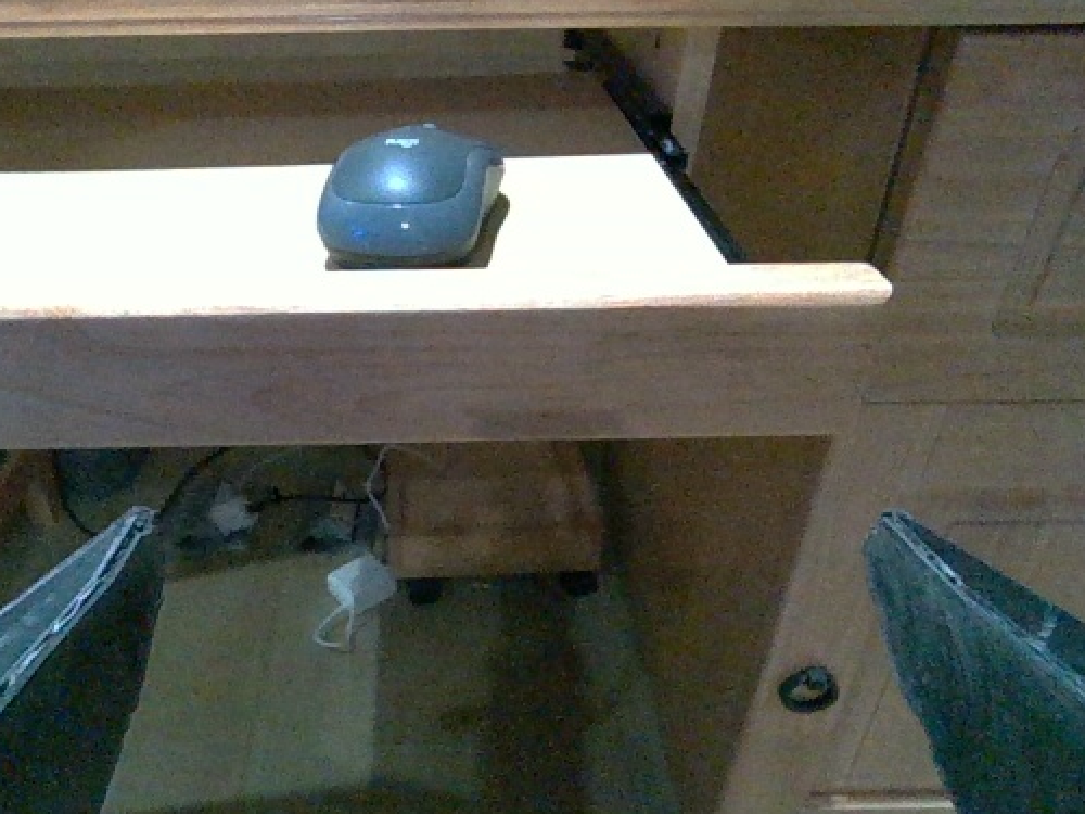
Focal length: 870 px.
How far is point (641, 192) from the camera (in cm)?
35.0
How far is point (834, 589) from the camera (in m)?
0.559
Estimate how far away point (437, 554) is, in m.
1.060
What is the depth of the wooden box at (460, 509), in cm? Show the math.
Physical size ≈ 27.1 cm
Opposite edges: (385, 513), (600, 502)
Size in pixels = √((600 - 385)² + (513 - 502)²) = 215 px
Depth = focal length × physical size / size in pixels = 870 × 27.1 / 215 = 109.7 cm
